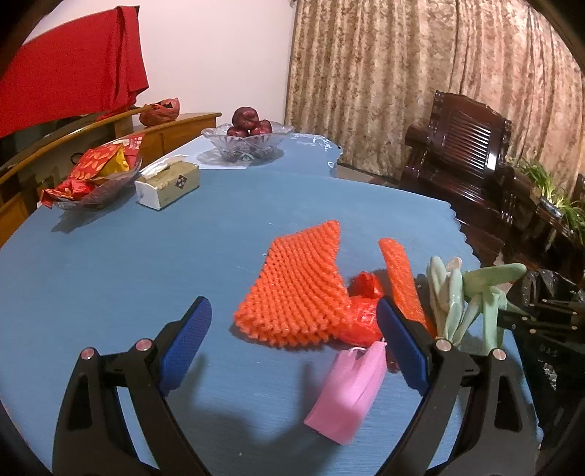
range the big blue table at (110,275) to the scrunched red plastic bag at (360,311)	31.7 cm
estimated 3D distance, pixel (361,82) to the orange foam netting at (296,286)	222.1 cm
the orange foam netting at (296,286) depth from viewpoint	20.8 cm
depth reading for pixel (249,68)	160.6 cm
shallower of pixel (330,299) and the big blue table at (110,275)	pixel (330,299)
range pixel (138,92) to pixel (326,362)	141.0 cm
